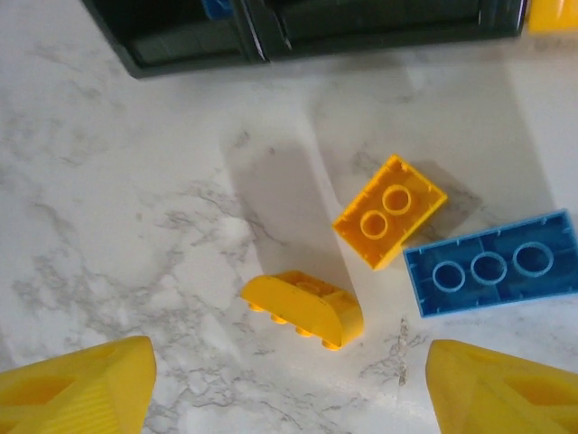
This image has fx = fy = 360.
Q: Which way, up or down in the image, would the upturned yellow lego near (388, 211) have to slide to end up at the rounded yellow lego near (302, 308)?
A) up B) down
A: B
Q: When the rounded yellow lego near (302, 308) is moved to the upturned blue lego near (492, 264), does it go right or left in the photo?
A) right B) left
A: A
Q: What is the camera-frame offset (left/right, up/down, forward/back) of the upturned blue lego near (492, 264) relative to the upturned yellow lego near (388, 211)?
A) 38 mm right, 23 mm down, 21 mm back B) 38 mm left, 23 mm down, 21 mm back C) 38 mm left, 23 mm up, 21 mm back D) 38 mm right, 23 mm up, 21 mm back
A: A
